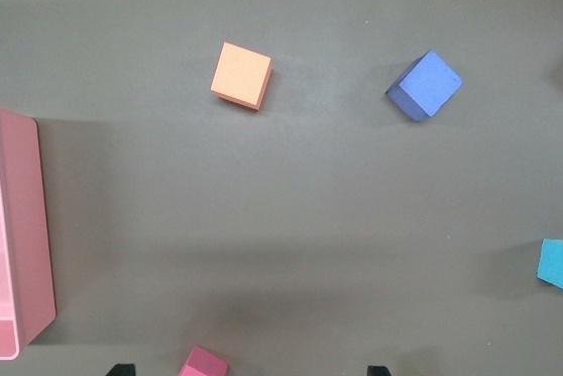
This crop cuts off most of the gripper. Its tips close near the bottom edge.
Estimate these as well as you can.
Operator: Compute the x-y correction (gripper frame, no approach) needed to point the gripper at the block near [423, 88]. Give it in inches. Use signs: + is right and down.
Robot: [+7.5, -8.1]
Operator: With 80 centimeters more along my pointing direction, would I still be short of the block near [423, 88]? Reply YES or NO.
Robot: NO.
